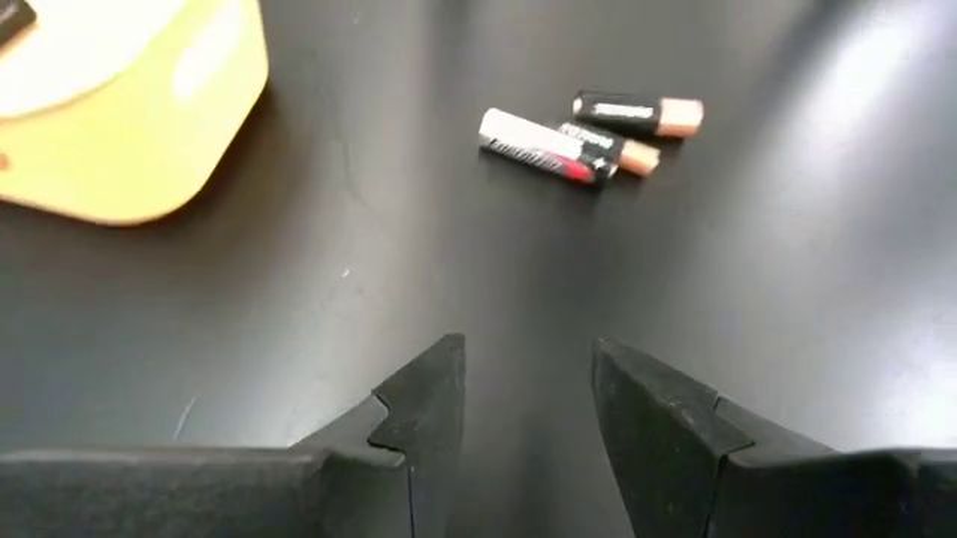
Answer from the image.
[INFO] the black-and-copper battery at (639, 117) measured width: 0.6 in
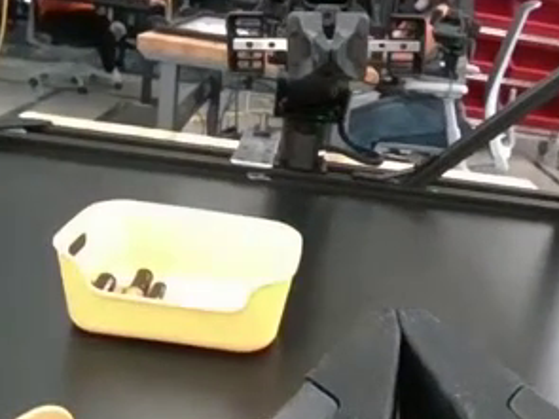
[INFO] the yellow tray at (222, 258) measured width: 5.9 in
